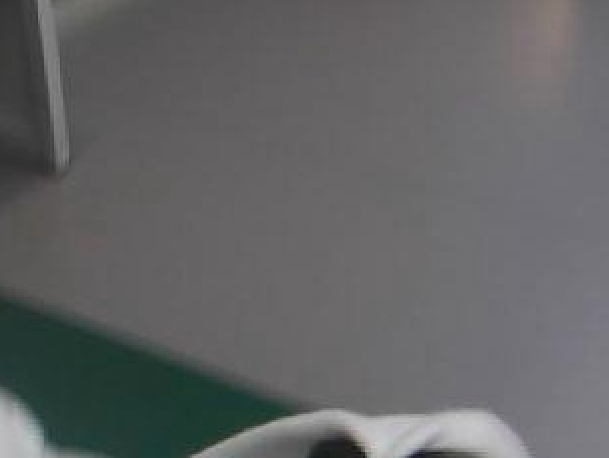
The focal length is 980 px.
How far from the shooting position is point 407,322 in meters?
1.788

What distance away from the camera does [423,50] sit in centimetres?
275.1

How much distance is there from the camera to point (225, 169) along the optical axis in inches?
88.28

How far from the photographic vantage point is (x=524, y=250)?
6.480ft

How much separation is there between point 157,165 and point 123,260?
1.205 ft

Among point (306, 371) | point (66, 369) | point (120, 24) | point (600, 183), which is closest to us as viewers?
point (66, 369)

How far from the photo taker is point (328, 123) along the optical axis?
94.84 inches

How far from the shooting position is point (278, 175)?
2.215 m

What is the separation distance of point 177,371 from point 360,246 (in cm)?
123.3

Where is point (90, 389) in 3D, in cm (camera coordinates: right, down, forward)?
(-16.2, 12.2, 75.3)

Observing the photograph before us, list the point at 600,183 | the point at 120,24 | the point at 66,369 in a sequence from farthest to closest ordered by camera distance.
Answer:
1. the point at 120,24
2. the point at 600,183
3. the point at 66,369

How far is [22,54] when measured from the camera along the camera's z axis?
2.266m

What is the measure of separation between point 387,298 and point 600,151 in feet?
2.547

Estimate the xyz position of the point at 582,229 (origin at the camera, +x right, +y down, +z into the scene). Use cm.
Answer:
(58.4, 0.0, 203.3)

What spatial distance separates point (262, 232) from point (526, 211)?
0.569 metres

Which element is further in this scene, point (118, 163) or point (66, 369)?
point (118, 163)

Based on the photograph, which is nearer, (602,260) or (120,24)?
(602,260)

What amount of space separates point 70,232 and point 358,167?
65.1 centimetres

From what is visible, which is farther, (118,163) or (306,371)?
(118,163)

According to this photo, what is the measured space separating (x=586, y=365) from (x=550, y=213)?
0.482 meters

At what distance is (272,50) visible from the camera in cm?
275.5

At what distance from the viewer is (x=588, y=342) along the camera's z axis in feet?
5.711

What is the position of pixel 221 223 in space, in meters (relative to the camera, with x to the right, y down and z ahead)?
(-0.174, -0.012, 2.065)
